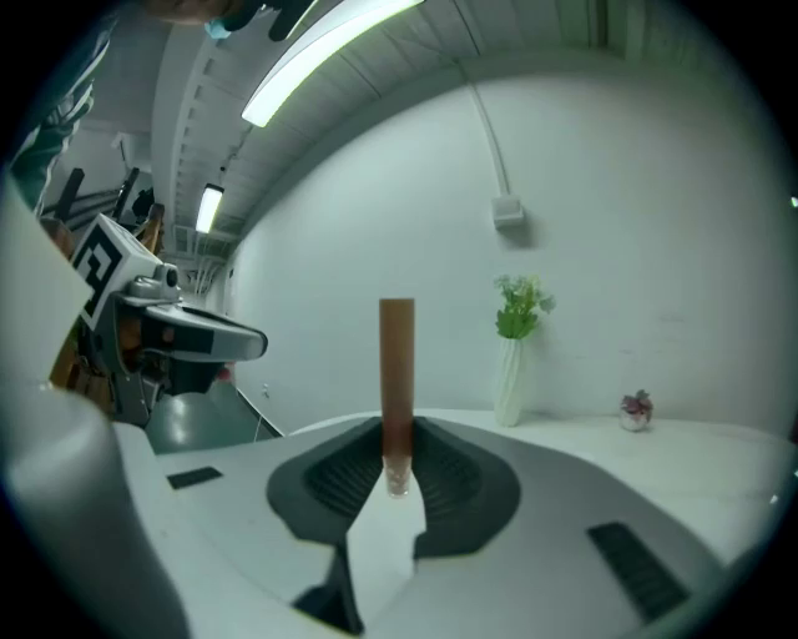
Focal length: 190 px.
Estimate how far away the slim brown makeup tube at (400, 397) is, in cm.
9.8
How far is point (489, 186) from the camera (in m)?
0.512
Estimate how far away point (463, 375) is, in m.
0.552
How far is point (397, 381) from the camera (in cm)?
9.1
